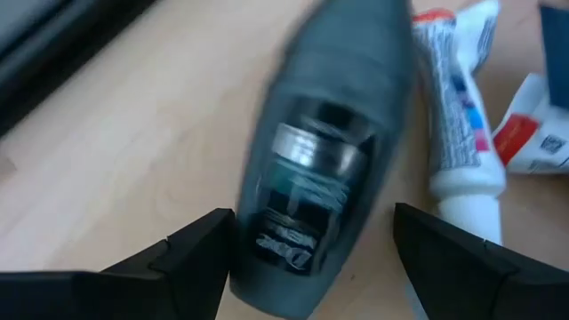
1. What distance separates point column 144, row 22 from the camera, in millimeters? Just the number.
138
2. Depth-wise, which is further back, point column 360, row 269 or point column 271, row 194?
point column 360, row 269
3. From where this photo was taken, how far away is point column 345, row 256, in millimeters? Just the number.
90
4. Give the 3D distance separating point column 393, row 82 and point column 345, row 256. In millimeters, please. Just the number.
54
